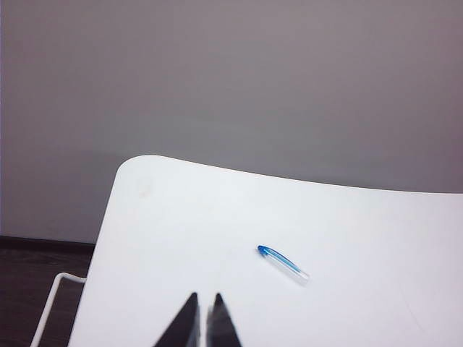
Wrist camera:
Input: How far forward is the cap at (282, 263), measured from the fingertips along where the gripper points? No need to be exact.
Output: approximately 8 inches
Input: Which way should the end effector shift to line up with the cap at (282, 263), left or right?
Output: right
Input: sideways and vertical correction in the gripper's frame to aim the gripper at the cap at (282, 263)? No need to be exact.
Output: right: 2 inches, down: 7 inches
